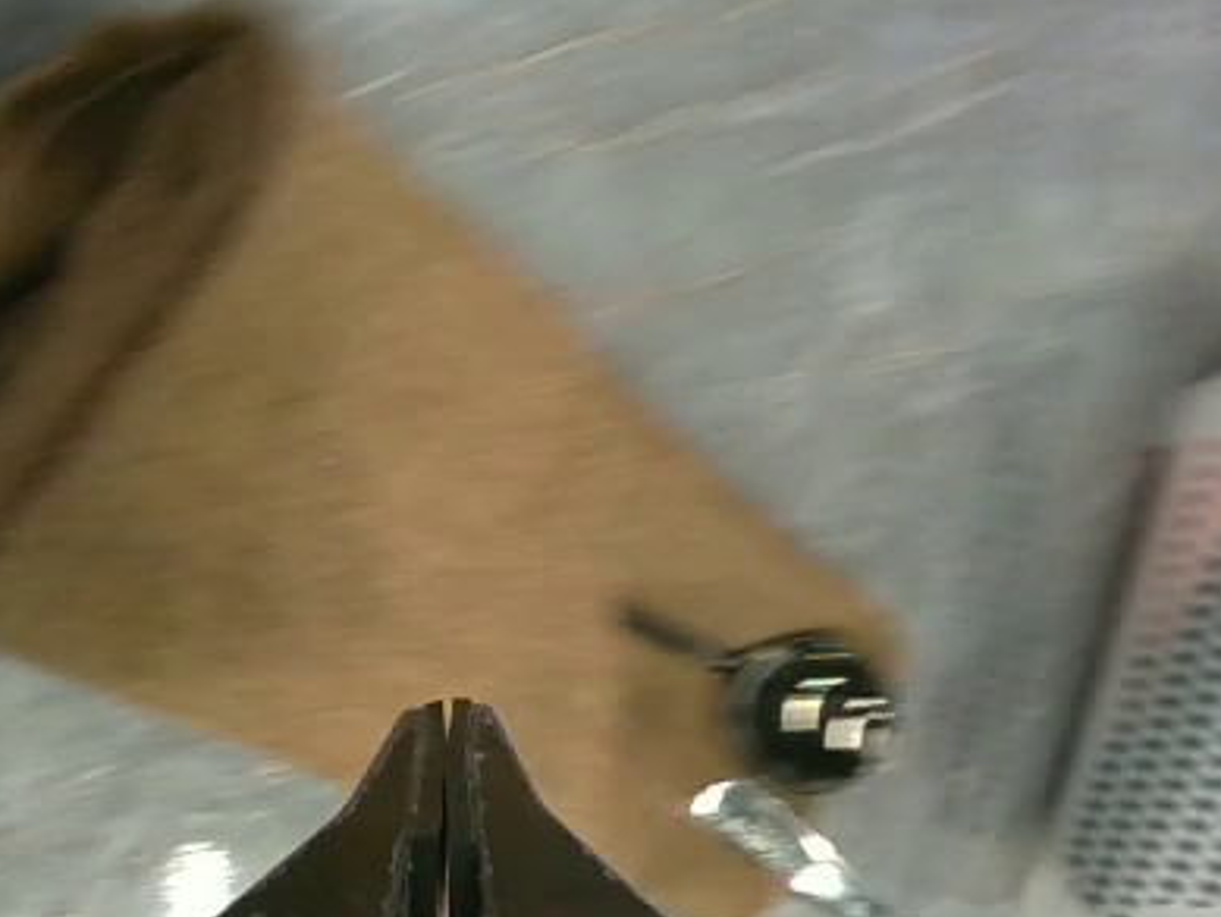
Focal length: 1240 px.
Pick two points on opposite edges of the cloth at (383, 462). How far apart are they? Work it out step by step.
Actual size ≈ 7.5 cm
Opposite edges: (246, 741), (489, 248)
Size in the image = √((489 − 246)² + (741 − 248)²) = 550 px
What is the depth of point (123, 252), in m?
0.14
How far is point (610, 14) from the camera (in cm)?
19.1
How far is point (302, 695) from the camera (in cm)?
17.1
